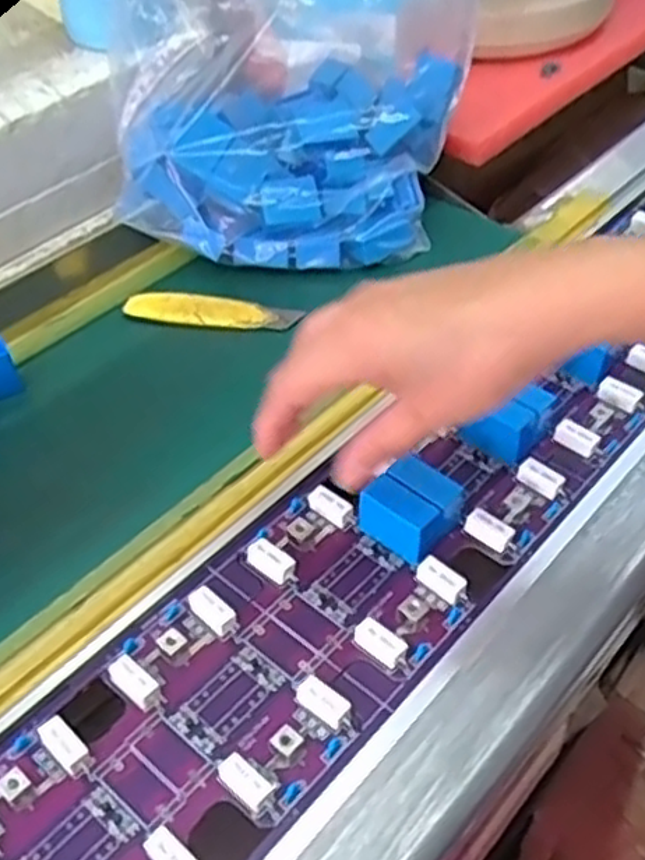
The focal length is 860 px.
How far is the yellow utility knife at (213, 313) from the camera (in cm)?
51.4
